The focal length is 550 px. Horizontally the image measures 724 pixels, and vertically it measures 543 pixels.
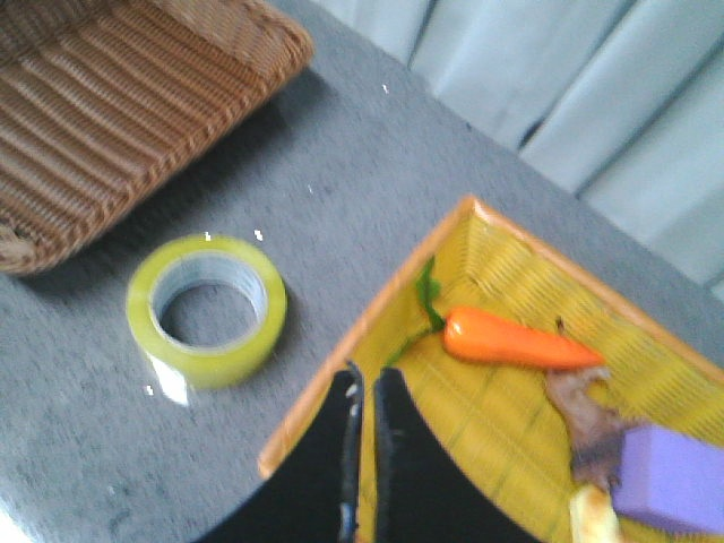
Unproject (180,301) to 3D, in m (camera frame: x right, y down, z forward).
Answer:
(-0.149, 0.033, 0.445)

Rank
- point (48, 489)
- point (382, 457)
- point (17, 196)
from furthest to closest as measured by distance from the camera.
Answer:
1. point (17, 196)
2. point (48, 489)
3. point (382, 457)

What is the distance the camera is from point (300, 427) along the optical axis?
362mm

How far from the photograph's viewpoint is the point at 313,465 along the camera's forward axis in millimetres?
78

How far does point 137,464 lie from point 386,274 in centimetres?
24.5

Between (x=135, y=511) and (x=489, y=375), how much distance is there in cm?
28.2

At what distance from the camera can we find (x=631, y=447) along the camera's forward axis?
426 millimetres

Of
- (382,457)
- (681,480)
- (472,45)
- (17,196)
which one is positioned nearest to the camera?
(382,457)

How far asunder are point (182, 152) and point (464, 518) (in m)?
0.412

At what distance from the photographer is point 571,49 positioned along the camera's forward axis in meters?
0.481

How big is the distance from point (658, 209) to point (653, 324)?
0.155 metres

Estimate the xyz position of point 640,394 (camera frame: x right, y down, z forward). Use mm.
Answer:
(232, 114, 472)

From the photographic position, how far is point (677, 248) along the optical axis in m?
0.566

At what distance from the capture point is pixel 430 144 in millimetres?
589

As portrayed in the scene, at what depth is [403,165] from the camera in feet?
1.858

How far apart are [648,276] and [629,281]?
2.6 centimetres

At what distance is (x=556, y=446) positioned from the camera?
0.450 metres

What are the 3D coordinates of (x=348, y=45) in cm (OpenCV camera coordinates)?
(-2.0, -24.4, 63.4)

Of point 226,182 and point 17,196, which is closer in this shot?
point 17,196

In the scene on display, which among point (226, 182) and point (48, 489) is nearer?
point (48, 489)

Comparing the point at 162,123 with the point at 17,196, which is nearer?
the point at 17,196

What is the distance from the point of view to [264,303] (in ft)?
1.352

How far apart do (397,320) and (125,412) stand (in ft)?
0.683
